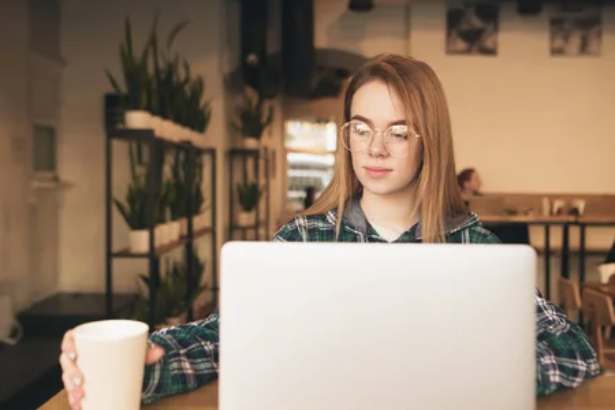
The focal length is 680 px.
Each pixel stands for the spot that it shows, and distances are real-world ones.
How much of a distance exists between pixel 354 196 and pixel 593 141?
266 inches

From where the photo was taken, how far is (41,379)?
370 cm

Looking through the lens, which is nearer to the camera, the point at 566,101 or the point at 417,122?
the point at 417,122

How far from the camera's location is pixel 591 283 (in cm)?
420

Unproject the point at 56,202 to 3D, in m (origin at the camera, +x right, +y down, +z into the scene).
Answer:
(-2.09, -0.02, 5.62)

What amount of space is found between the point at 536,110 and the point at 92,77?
4.64 metres

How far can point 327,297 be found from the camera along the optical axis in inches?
29.8

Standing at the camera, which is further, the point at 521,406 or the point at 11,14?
the point at 11,14

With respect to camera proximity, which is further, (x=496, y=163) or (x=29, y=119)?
(x=496, y=163)

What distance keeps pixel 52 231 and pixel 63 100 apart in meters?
1.10

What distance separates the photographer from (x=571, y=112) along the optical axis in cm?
743

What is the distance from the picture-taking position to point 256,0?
6.15 meters

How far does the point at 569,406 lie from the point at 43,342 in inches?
163

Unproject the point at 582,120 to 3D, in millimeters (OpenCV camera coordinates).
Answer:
(3009, -916, 7440)

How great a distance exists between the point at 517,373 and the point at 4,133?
4.54 meters

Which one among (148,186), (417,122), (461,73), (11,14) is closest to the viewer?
(417,122)

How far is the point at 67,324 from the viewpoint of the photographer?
4670 millimetres

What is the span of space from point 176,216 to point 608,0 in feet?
14.3

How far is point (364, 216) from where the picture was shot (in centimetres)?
141

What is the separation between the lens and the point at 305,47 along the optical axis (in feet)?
18.8

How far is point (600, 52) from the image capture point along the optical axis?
7436 millimetres

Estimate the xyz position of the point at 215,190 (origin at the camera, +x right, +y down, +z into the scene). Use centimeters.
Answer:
(-79, -12, 576)

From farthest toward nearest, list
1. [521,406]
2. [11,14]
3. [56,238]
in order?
[56,238] → [11,14] → [521,406]
